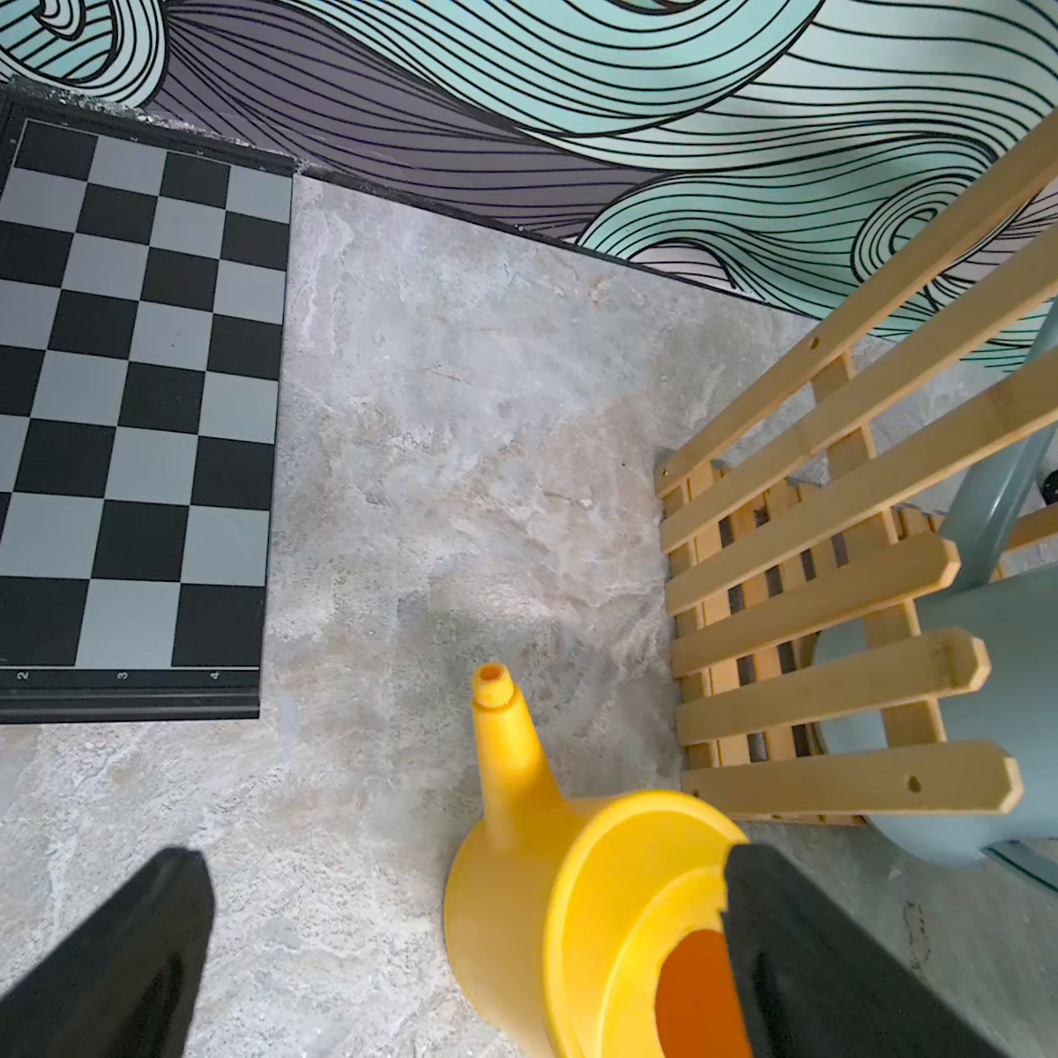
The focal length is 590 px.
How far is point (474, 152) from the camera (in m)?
0.442
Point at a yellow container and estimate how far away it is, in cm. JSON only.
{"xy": [584, 887], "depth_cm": 20.1}
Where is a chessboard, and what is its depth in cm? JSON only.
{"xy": [49, 585], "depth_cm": 24.9}
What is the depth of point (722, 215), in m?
0.485
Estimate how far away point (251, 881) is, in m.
0.264
